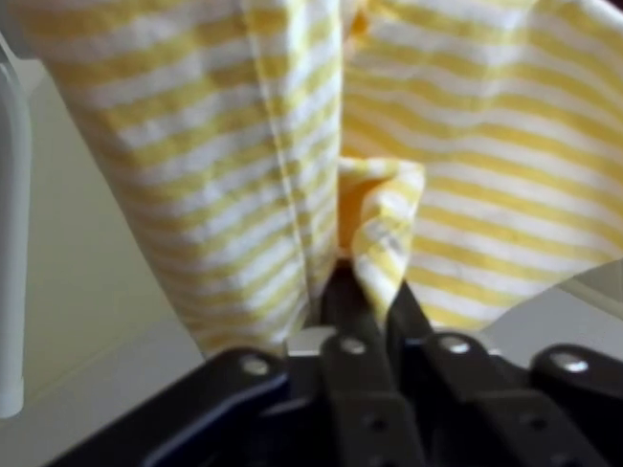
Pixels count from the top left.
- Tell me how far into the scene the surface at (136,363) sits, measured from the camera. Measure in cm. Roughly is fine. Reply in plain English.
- Around 177 cm.
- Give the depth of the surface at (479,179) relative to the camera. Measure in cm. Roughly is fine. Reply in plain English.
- Roughly 17 cm from the viewpoint.
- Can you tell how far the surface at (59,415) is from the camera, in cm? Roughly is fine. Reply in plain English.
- Maybe 169 cm.
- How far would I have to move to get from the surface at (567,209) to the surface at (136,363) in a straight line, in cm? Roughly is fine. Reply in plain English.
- Straight line: 171 cm.
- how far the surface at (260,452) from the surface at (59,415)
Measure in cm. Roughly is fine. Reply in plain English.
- Somewhere around 174 cm.
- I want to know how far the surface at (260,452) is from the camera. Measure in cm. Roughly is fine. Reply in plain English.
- Its depth is about 12 cm.
